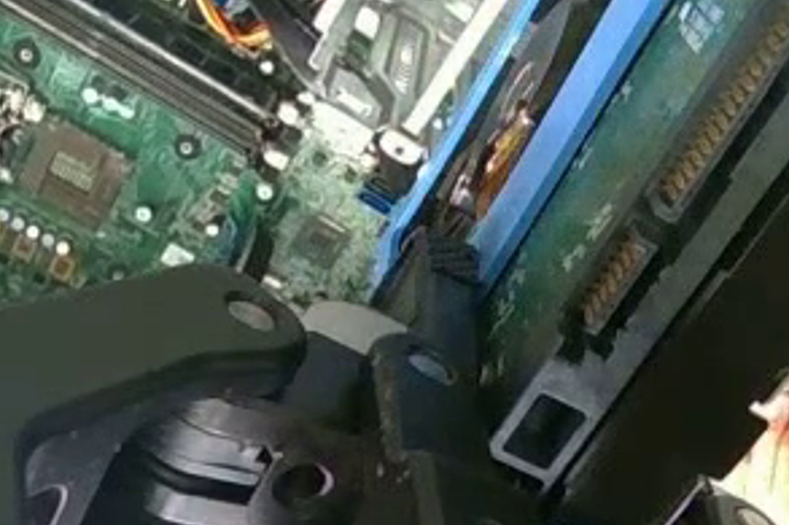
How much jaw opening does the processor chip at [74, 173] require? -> About 41 mm.
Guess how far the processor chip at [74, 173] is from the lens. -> About 475 mm.
